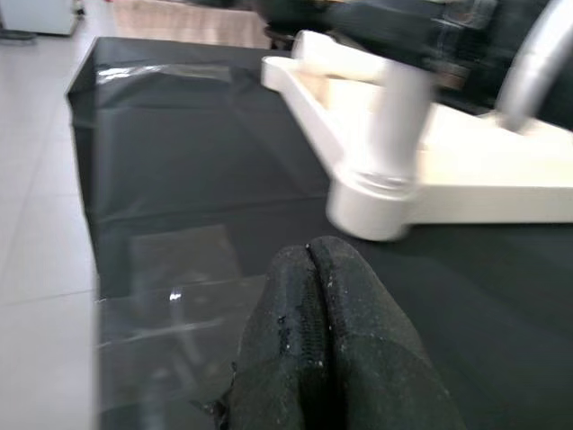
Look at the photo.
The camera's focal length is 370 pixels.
Of the spot at pixel (356, 291) and the spot at pixel (319, 68), which sits deeper in the scene?
the spot at pixel (319, 68)
How far is the spot at pixel (296, 85) from me, looking through this camera?
39.2 centimeters
what is distance of the spot at pixel (173, 310) to the camera
18.0 centimeters
